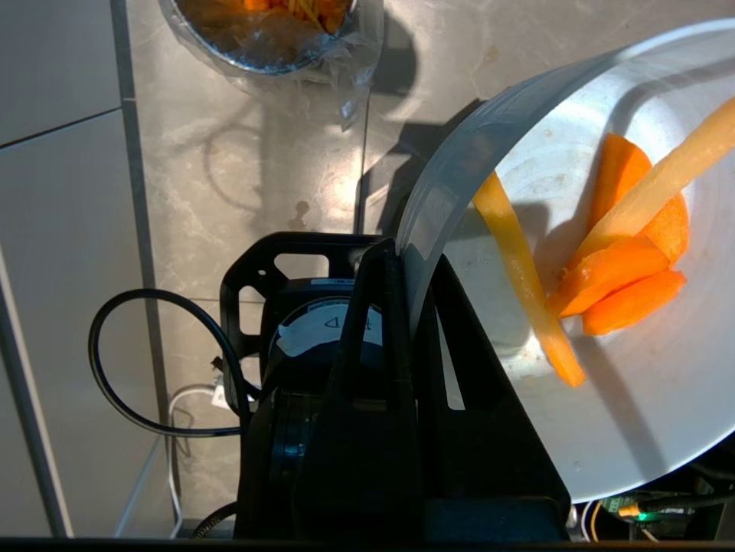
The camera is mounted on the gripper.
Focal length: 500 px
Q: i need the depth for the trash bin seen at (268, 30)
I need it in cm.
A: 53.3 cm.
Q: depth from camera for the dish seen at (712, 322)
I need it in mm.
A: 206 mm.
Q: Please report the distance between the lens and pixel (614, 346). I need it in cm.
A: 22.5 cm.
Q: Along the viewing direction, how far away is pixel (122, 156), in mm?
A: 682 mm.
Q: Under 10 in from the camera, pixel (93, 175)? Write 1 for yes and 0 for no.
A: 0
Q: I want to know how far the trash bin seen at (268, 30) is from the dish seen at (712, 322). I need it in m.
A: 0.498 m.
